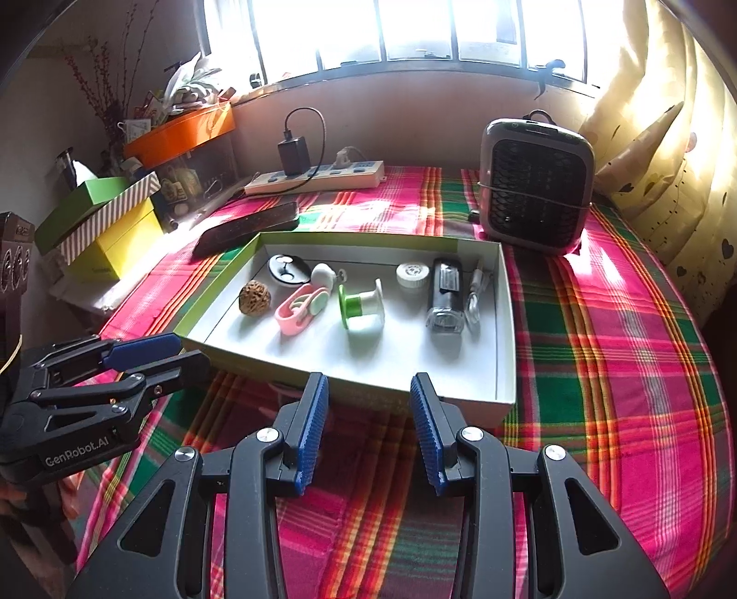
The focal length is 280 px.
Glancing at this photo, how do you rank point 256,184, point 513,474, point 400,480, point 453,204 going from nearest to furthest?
point 513,474
point 400,480
point 453,204
point 256,184

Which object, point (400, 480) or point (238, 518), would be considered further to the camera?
point (400, 480)

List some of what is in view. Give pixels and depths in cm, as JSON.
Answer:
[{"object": "small grey heater", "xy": [537, 184], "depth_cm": 20.9}]

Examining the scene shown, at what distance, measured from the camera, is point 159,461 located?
0.481 ft

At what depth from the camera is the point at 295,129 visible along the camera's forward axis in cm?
52.7

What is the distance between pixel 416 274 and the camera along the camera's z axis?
22.3cm

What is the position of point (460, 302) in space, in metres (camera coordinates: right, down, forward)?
(0.068, -0.005, 0.196)

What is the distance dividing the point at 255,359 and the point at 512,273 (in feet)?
0.753

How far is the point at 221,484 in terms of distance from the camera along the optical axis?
6.3cm

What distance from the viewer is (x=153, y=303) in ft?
0.937

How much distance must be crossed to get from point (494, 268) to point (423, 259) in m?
0.065

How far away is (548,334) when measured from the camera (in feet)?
0.618

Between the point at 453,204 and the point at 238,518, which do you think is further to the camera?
the point at 453,204

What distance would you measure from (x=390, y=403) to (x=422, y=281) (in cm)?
10.8

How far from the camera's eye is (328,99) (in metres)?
0.469

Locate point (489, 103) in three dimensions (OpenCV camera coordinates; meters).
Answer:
(0.233, -0.387, 0.393)

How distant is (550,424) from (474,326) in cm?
9.2

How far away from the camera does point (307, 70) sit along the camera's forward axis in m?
0.448
